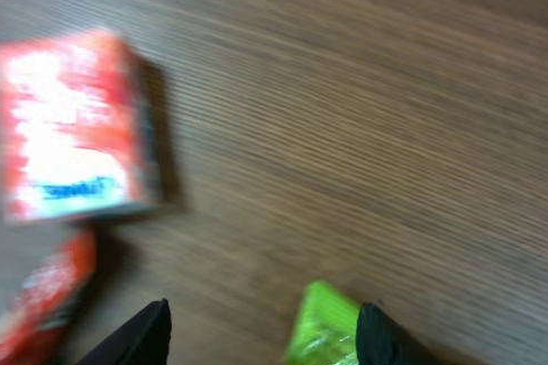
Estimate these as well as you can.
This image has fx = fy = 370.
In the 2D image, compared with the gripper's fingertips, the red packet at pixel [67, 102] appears higher.
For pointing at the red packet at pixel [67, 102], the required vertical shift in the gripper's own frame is up.
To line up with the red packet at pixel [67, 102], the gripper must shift left.
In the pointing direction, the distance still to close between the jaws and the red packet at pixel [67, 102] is 7 centimeters.
